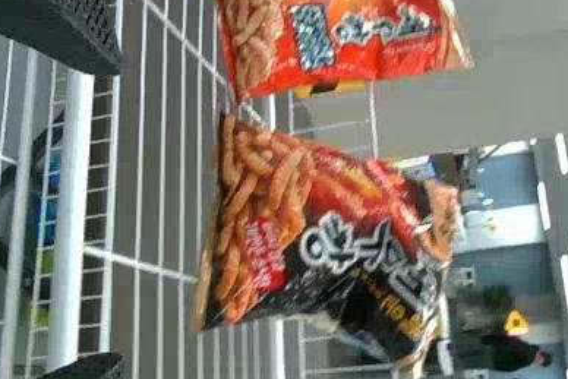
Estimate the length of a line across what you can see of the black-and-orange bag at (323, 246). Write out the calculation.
Real span: about 17.2 cm
Opposite edges: (212, 221), (444, 274)
Span in pixels = sqrt((444 - 212)^2 + (274 - 221)^2) = 238 px
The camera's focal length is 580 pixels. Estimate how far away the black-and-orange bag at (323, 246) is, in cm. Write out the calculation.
Depth = focal length * real span / span in pixels = 580 * 17.2 / 238 = 41.9 cm
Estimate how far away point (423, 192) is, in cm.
45.8
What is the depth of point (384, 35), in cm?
49.1
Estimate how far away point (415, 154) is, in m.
2.270
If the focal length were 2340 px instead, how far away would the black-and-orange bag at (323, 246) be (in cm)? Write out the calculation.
Depth = focal length * real span / span in pixels = 2340 * 17.2 / 238 = 169.1 cm
